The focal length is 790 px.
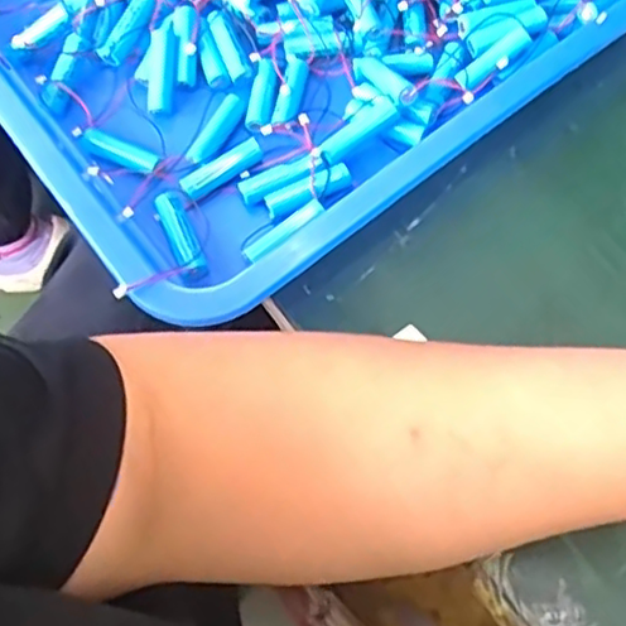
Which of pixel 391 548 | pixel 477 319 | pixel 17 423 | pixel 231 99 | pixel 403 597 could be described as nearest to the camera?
pixel 17 423

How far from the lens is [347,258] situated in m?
0.43

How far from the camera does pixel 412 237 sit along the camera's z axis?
42.8cm

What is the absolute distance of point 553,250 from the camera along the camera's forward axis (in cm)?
42.3

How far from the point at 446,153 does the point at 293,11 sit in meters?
0.14

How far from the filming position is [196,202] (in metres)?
0.44

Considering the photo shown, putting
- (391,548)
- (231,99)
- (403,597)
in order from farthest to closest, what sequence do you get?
(403,597)
(231,99)
(391,548)

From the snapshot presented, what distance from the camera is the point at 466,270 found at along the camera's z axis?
1.383ft

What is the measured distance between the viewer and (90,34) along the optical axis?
470 millimetres

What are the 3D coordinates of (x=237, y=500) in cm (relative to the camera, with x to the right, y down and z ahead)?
(-2.9, 7.2, 32.1)

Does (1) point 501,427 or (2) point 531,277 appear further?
(2) point 531,277

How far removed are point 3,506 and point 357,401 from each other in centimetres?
13.2

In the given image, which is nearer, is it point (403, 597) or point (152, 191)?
point (152, 191)

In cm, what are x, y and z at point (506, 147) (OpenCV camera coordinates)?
(11.4, -9.7, 44.7)

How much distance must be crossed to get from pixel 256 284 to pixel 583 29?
0.779ft

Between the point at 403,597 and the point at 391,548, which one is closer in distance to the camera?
the point at 391,548

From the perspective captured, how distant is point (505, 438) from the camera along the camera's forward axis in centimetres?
31.2

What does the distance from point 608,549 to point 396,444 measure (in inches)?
4.78

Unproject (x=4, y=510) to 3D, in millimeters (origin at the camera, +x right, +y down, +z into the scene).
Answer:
(-100, 63, 276)

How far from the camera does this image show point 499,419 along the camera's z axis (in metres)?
0.32

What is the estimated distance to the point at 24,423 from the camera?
0.29m

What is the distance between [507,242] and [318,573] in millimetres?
198

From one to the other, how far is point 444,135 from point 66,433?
0.767 feet
